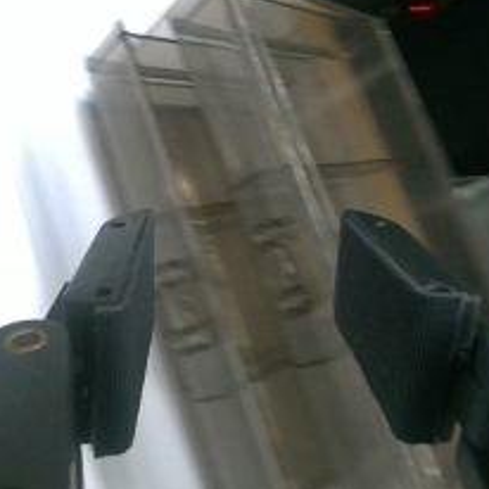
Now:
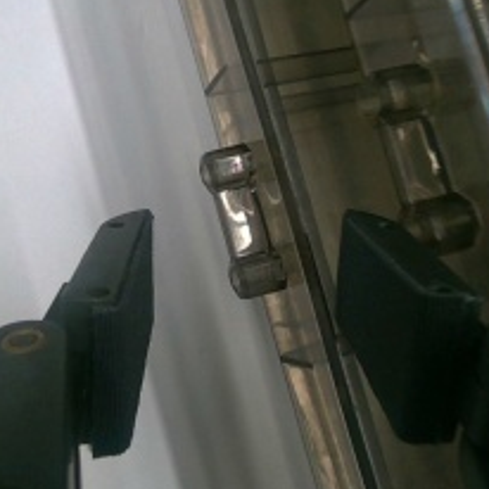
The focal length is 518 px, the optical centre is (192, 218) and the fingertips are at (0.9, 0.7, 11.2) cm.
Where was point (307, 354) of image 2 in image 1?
[222, 393]
